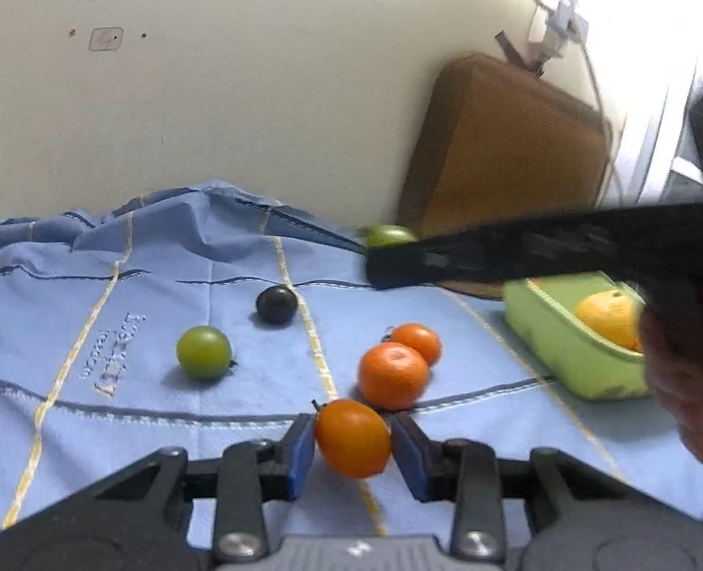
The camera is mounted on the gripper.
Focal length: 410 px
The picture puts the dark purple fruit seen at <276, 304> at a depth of 275 mm.
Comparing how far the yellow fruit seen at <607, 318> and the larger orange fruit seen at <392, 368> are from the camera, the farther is the yellow fruit.
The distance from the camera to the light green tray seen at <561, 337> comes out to 266 mm.
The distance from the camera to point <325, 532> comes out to 140 mm.
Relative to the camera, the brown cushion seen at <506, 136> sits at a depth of 470 mm.
